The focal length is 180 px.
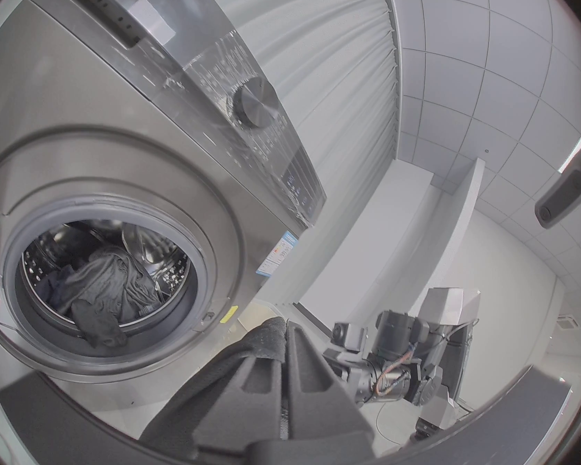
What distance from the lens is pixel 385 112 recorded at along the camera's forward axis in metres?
1.625

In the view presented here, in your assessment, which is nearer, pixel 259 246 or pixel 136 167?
pixel 136 167

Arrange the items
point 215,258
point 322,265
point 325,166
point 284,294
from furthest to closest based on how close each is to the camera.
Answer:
1. point 322,265
2. point 284,294
3. point 325,166
4. point 215,258

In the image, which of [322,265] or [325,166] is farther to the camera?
[322,265]

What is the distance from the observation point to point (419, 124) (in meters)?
1.775

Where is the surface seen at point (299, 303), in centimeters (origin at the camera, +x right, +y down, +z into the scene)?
(12.8, 100.0, 242.1)

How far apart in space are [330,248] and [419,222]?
1.393 m

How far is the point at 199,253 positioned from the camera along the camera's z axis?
24.3 cm

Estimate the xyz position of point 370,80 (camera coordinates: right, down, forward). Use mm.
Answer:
(699, -1274, 1151)

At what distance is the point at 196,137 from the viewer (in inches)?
6.18

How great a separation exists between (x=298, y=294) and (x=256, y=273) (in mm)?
2042

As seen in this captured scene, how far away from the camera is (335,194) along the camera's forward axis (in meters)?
1.628

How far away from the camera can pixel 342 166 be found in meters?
1.487

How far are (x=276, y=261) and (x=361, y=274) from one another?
218.8cm

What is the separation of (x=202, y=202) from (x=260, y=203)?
90 millimetres

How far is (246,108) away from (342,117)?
1.284m

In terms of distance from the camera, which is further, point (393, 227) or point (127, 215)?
point (393, 227)

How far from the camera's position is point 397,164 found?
101.02 inches

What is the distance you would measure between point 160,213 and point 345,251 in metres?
2.474

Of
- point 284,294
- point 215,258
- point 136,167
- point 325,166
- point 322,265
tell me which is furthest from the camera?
point 322,265

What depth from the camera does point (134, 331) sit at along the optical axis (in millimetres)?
268

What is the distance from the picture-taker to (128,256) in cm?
31.7

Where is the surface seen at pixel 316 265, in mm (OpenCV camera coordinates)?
(324, 415, 2199)
